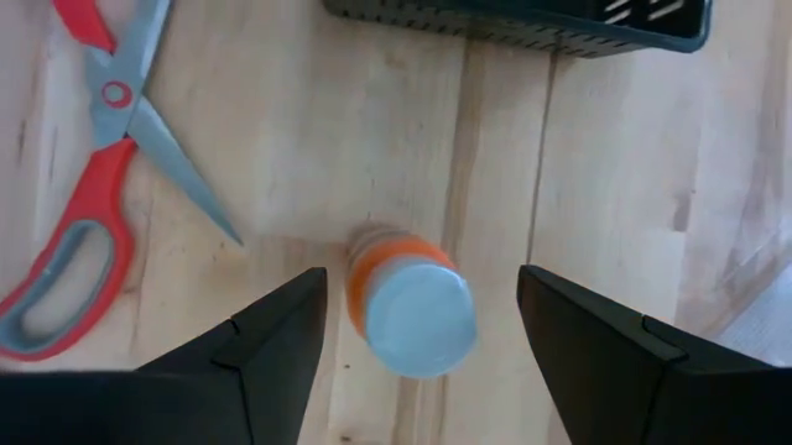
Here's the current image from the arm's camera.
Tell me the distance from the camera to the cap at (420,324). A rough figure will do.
9 cm
